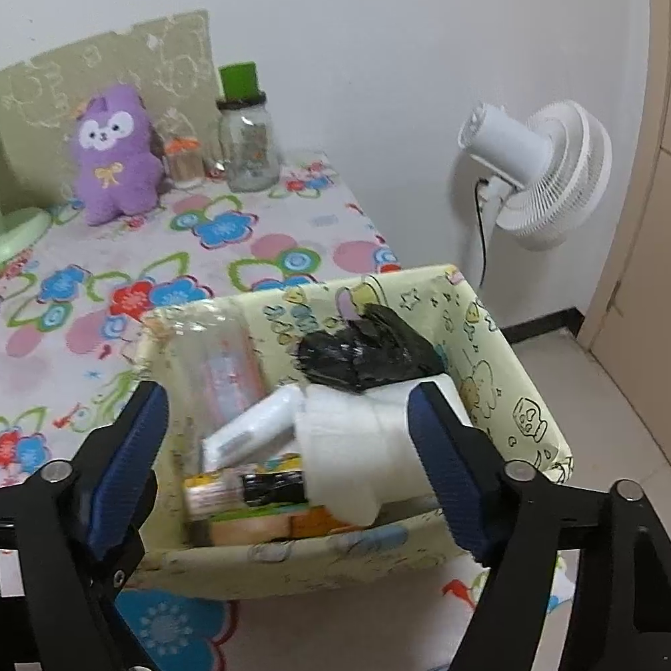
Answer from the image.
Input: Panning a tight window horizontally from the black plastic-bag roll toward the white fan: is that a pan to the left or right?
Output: right
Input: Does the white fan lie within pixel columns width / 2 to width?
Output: yes
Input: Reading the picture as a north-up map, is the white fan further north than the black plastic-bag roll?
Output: yes
